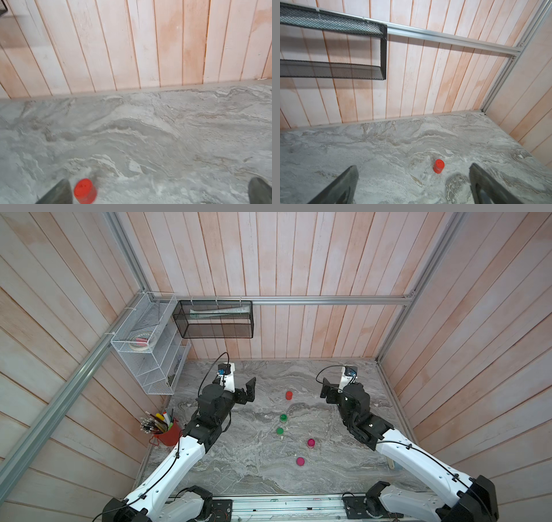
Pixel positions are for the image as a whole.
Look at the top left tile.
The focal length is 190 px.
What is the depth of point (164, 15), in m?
0.464
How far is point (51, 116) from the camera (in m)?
0.540
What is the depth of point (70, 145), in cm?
46.1
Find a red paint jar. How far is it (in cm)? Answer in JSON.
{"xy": [85, 191], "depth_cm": 34.4}
